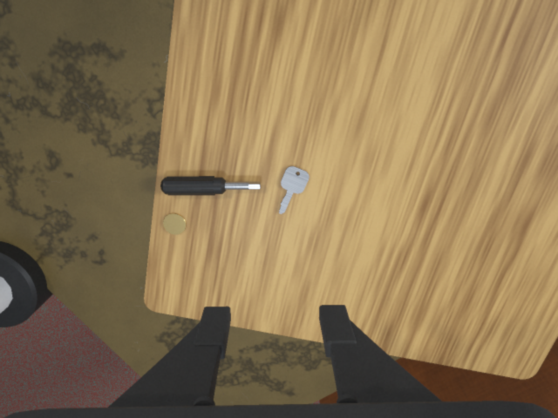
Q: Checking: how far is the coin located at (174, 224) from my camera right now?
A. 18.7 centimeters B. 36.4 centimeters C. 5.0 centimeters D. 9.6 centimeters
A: B.
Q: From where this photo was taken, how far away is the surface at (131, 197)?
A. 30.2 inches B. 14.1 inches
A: B.
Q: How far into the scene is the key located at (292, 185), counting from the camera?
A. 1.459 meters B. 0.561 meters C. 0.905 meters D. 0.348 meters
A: D.
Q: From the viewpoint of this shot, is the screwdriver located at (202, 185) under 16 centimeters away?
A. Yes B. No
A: B.
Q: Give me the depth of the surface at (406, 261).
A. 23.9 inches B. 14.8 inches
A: B.
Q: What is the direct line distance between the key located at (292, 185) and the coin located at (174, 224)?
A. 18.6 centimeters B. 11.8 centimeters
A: B.
